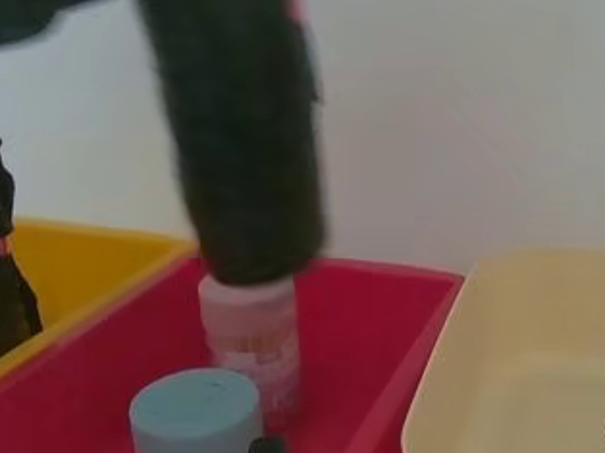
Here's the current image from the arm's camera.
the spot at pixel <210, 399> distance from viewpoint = 301 mm.
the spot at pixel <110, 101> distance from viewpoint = 612 mm.
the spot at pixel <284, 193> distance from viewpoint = 232 mm.
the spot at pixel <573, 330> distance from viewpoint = 449 mm.
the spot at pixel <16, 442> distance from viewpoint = 359 mm.
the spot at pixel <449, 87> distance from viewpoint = 467 mm.
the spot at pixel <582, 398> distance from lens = 424 mm.
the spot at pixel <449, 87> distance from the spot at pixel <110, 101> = 275 mm.
